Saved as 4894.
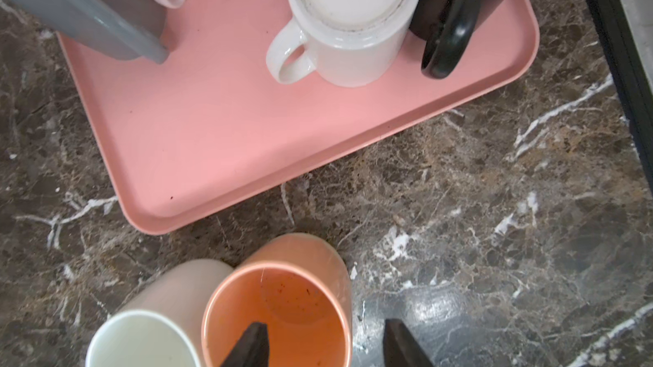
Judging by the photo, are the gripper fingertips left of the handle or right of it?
Right
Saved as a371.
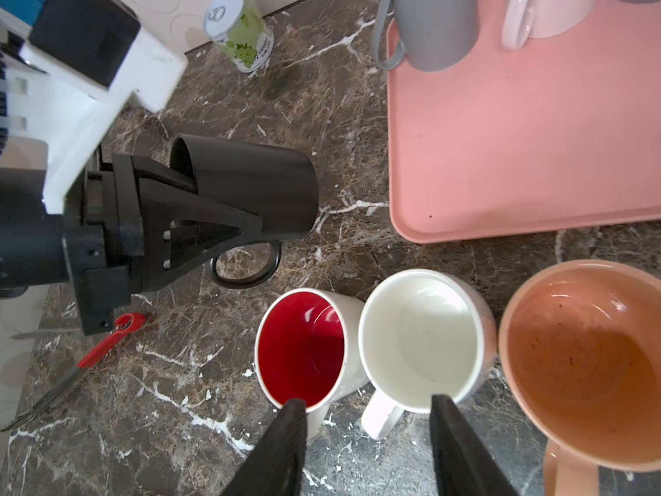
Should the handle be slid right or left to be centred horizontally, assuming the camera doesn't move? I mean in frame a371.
Left
